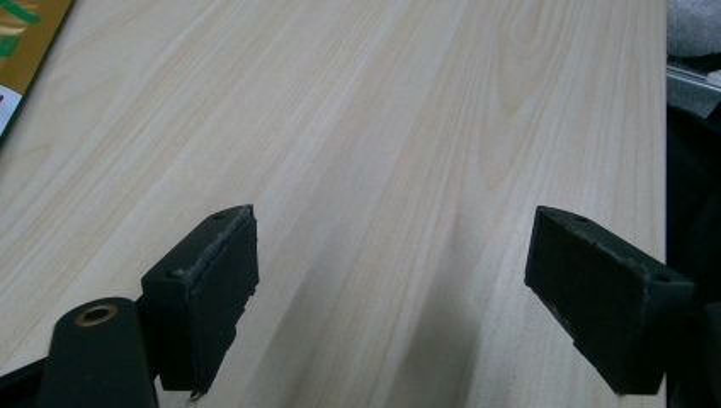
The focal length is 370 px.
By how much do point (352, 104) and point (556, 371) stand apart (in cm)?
12.7

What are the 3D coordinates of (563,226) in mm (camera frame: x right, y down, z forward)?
(46, 5, 83)

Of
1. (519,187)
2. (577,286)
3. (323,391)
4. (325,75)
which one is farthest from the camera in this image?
(325,75)

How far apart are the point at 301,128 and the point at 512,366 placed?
0.389 ft

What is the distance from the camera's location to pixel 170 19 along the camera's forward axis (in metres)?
0.185

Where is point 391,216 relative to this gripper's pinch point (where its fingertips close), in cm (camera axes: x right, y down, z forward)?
(0.2, -0.2, 2.7)

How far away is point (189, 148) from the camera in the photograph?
5.89 inches

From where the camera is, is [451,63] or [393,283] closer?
[393,283]

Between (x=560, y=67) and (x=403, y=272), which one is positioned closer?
(x=403, y=272)

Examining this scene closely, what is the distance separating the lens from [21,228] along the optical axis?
5.11 inches

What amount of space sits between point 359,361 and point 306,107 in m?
0.106

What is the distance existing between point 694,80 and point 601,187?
123.9cm

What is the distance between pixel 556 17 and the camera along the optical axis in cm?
20.2

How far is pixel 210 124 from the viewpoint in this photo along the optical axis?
6.13 inches

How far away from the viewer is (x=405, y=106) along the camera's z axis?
0.544ft

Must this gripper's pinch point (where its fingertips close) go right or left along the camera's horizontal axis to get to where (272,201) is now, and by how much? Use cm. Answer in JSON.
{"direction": "left", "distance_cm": 4.3}

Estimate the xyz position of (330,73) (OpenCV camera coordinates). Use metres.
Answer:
(-0.013, -0.061, 0.173)

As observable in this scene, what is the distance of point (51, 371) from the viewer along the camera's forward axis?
50 millimetres

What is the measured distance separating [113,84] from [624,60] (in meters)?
0.249

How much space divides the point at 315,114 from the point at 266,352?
9.8cm

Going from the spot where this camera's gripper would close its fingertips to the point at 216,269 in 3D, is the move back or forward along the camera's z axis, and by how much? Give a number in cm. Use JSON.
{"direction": "back", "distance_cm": 4.1}

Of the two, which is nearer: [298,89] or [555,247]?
[555,247]

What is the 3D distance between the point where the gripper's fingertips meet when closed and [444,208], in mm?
38

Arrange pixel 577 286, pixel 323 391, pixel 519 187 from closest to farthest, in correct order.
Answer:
pixel 577 286, pixel 323 391, pixel 519 187

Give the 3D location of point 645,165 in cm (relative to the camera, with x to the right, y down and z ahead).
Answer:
(12.3, -1.6, 15.7)

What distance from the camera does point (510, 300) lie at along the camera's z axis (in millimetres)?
127

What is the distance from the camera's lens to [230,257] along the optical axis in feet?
0.256
